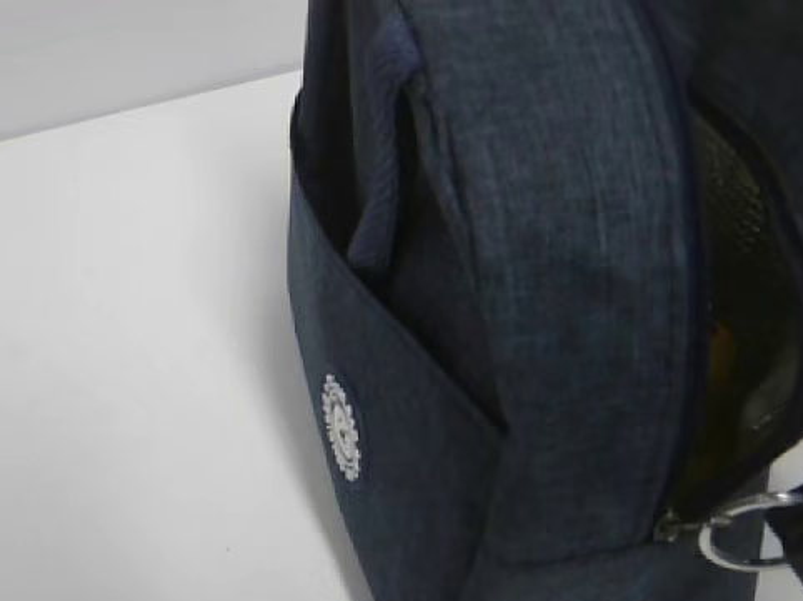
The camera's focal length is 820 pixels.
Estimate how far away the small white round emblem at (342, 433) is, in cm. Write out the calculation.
Real size ≈ 3.5 cm
Opposite edges: (329, 374), (353, 482)
Size in pixels = √((353 − 329)² + (482 − 374)²) = 111 px
Depth = focal length × real size / size in pixels = 820 × 3.5 / 111 = 25.9 cm
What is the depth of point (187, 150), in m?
0.47
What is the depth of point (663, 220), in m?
0.15
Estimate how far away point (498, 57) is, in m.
0.15
